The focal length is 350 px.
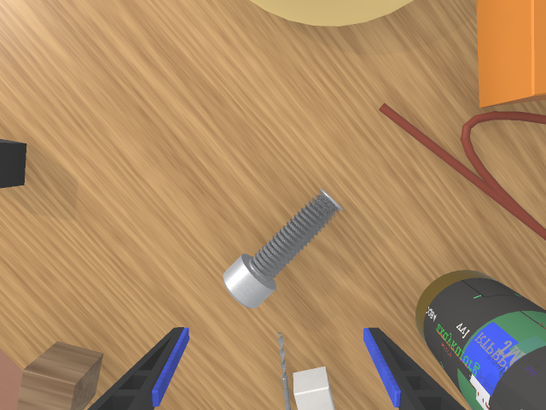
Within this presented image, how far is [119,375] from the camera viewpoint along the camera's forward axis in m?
0.259

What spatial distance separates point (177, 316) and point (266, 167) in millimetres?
123

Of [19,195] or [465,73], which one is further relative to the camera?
[19,195]

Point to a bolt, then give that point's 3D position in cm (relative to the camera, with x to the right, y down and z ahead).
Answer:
[268, 262], at (-0.3, 3.5, 21.6)

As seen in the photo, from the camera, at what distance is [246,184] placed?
0.767 feet

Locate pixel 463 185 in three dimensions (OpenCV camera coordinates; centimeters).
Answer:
(12.4, -1.2, 22.8)

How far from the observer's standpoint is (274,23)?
0.218 metres

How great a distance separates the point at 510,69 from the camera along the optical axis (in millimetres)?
186

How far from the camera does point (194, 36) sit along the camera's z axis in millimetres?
221

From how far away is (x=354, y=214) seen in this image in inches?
9.21

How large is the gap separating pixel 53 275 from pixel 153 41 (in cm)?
17.5

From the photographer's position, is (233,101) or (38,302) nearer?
(233,101)

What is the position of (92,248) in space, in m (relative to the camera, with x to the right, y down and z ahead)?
(-0.126, 0.030, 0.245)

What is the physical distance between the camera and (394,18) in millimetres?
215

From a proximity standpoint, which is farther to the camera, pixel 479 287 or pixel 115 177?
pixel 115 177

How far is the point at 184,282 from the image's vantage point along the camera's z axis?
0.807 feet

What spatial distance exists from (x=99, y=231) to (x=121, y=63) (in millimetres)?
112

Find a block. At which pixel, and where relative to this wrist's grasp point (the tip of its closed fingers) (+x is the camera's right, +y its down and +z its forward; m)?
(313, 389), offset (0.025, 0.073, 0.100)

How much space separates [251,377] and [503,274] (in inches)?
7.44
